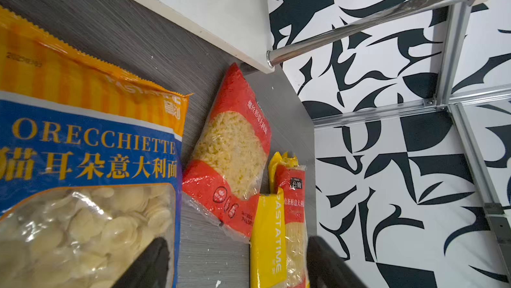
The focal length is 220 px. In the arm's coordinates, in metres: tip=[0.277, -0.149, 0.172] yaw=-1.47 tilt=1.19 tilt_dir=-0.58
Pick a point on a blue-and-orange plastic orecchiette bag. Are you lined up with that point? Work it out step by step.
Blue-and-orange plastic orecchiette bag: pixel (50, 178)
Going straight down, the gripper lands at: (109, 235)
Error right in the picture ≈ -0.040 m
Error up in the picture ≈ 0.031 m
Picture right, in the arm's axes = (cos(yaw), sin(yaw)) = (cos(-1.47), sin(-1.47)) = (0.101, -0.995)
Picture up, in the arm's axes = (-sin(yaw), cos(yaw)) = (0.995, 0.101)
Move = error right × picture right + error up × picture up = -0.040 × (0.101, -0.995) + 0.031 × (0.995, 0.101) = (0.027, 0.043) m
Target = tip + move = (0.277, -0.149) + (0.027, 0.043) = (0.304, -0.106) m
Distance to move = √(0.027² + 0.043²) = 0.051 m
Lined up (within 0.02 m)? 0.051 ≥ 0.02, so no
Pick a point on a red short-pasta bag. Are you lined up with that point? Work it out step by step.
Red short-pasta bag: pixel (222, 177)
Going straight down, the gripper lands at: (109, 235)
Error right in the picture ≈ 0.147 m
Error up in the picture ≈ 0.051 m
Picture right, in the arm's axes = (cos(yaw), sin(yaw)) = (cos(-1.47), sin(-1.47)) = (0.101, -0.995)
Picture up, in the arm's axes = (-sin(yaw), cos(yaw)) = (0.995, 0.101)
Move = error right × picture right + error up × picture up = 0.147 × (0.101, -0.995) + 0.051 × (0.995, 0.101) = (0.066, -0.141) m
Target = tip + move = (0.277, -0.149) + (0.066, -0.141) = (0.343, -0.290) m
Distance to move = √(0.066² + (-0.141)²) = 0.156 m
Lined up (within 0.02 m)? 0.156 ≥ 0.02, so no
